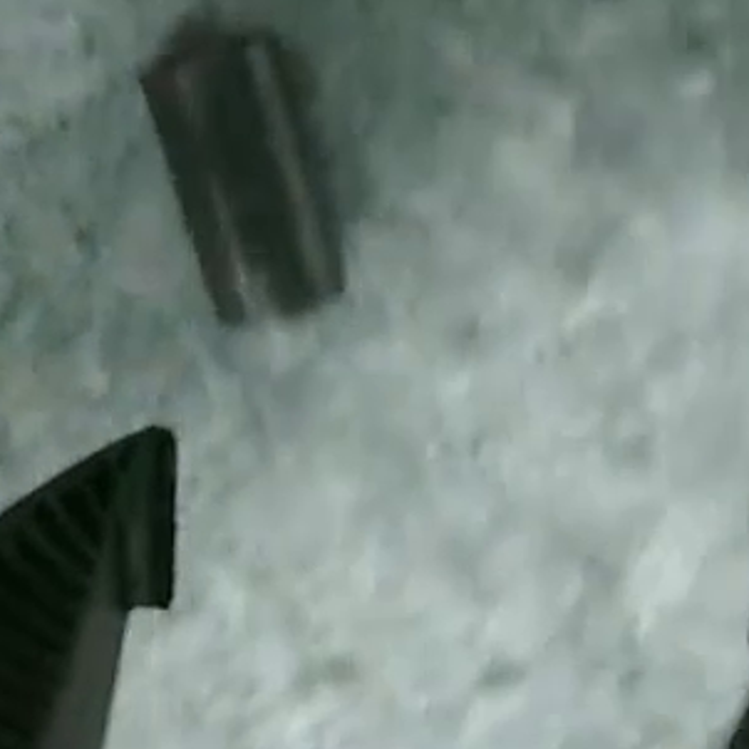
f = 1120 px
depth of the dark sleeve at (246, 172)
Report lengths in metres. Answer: Close to 0.141 m.
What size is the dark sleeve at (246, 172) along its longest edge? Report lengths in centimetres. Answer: About 4.1 cm.
